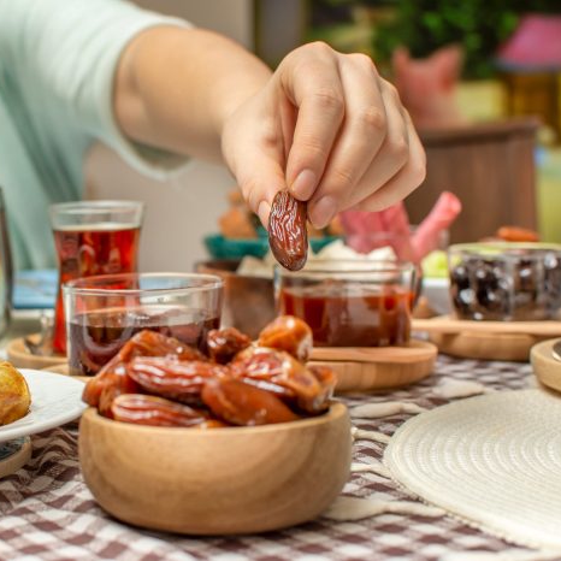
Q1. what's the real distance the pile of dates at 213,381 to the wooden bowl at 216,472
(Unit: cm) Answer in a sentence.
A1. It comes to 4.0 cm.

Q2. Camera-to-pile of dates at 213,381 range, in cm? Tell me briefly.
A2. Somewhere near 64.7 cm.

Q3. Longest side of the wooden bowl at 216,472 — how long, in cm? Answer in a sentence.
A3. It's about 11.4 cm long.

